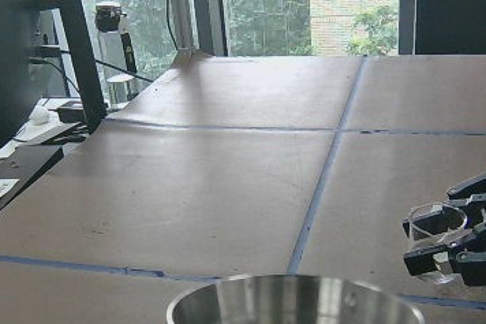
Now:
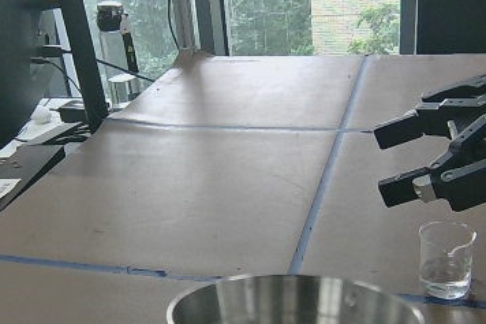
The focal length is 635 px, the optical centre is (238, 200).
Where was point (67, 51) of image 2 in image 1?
[66, 51]
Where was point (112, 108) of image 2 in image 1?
[111, 108]
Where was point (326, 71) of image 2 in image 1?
[325, 72]
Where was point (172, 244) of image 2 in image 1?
[170, 244]
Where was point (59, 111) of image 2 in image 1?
[57, 111]
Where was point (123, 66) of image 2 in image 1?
[121, 66]
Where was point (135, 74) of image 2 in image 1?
[134, 74]
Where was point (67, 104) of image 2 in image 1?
[66, 104]
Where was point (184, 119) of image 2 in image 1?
[183, 120]
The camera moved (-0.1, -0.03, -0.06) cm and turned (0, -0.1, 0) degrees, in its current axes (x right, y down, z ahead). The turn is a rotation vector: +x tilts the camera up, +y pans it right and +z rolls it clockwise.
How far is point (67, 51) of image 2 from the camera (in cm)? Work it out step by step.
Same point in image 1: (66, 51)
Lens distortion: small
With the camera's turn undone = (66, 51) rotated by (0, 0.1, 0) degrees = (67, 51)
Disparity in x = 67 - 67 = 0 px, too small to triangulate
Depth ~ 114.6 cm
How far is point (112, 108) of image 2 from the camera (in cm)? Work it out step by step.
Same point in image 1: (111, 108)
Lens distortion: small
With the camera's turn undone = (111, 108) rotated by (0, 0.1, 0) degrees = (112, 108)
Disparity in x = 112 - 112 = 0 px, too small to triangulate
Depth ~ 124.2 cm
